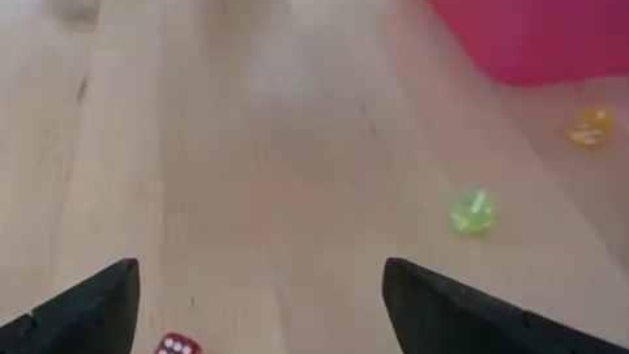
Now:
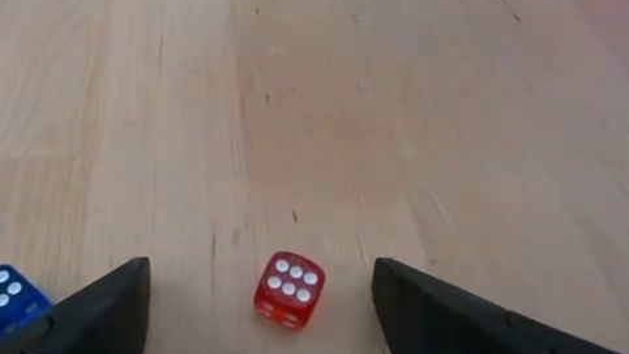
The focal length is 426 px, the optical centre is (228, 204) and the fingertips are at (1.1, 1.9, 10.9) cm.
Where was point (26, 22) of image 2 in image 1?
[18, 162]
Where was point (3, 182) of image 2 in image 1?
out of view
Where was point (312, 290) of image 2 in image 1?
out of view
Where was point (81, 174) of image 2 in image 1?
[49, 280]
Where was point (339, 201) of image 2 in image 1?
[223, 288]
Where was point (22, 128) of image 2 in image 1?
[11, 245]
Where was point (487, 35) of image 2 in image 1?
[349, 146]
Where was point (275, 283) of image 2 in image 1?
out of view
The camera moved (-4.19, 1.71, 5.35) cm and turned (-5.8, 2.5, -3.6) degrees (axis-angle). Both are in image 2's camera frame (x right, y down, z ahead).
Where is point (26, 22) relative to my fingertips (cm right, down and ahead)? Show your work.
Match in image 1: (18, 162)
Lens distortion: small
With the camera's turn undone = (18, 162) rotated by (5.8, -2.5, 3.6) degrees = (-5, 102)
Shift in y = 102 - 22 = 80 px
Pixels from centre = 102 - 204 = -102 px
Depth = (focal length * move down - pixels from centre * move ahead) / shift = (426 * 1.71 - (-102) * 5.35) / 80 = (728.46 - (-545.7)) / 80 = 1274.16 / 80 = 15.9 cm
Right of the camera = (x - centre x) * depth / focal length = (26 - 228) * 15.9 / 426 = -7.5 cm
Down from the camera = (y - centre y) * depth / focal length = (22 - 204) * 15.9 / 426 = -6.8 cm
Offset = (right, down, depth) - fingertips = (-7.5, -6.8, 15.9) - (1.1, 1.9, 10.9) = (-8.6, -8.7, 5.0) cm
Would the fingertips close on that exact spot? no
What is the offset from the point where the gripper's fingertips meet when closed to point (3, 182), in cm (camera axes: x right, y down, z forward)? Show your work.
Match in image 1: out of view, so can't triangulate
Depth by eye: about 12.2 cm
Right of the camera = (x - centre x) * depth / focal length = (3 - 228) * 12.2 / 426 = -6.4 cm
Down from the camera = (y - centre y) * depth / focal length = (182 - 204) * 12.2 / 426 = -0.6 cm
Offset = (right, down, depth) - fingertips = (-6.4, -0.6, 12.2) - (1.1, 1.9, 10.9) = (-7.5, -2.5, 1.3) cm
Would the fingertips close on that exact spot? no
